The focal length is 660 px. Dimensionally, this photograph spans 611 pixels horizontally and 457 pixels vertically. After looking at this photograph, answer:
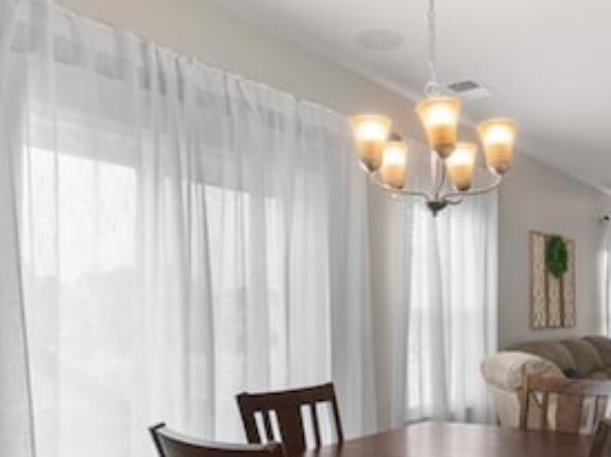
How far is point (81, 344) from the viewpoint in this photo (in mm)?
2642

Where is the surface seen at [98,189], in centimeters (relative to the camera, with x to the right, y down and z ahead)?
(-74, -12, 275)

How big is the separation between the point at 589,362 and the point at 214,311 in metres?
4.00

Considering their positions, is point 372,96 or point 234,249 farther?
point 372,96

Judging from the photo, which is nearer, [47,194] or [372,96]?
[47,194]

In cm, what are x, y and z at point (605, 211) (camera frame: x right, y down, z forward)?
(338, -22, 700)

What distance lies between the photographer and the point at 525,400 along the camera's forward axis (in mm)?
2646

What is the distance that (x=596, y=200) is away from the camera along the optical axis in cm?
684

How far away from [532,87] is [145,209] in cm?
253

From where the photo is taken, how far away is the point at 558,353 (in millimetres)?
5199

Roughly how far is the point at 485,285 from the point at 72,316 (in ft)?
9.98

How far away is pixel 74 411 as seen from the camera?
2.60 metres

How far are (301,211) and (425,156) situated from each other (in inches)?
48.2

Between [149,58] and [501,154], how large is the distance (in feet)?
4.90

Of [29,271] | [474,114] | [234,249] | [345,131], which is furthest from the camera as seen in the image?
[474,114]

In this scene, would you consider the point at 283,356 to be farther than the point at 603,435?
Yes

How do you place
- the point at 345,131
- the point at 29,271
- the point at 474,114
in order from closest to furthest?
the point at 29,271, the point at 345,131, the point at 474,114

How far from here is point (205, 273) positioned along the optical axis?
9.75ft

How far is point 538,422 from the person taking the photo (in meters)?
2.60

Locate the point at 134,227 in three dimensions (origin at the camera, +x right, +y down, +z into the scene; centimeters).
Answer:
(-64, 1, 283)

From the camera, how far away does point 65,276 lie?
8.65 feet

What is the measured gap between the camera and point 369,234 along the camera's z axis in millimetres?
3944

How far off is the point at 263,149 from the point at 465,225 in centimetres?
196
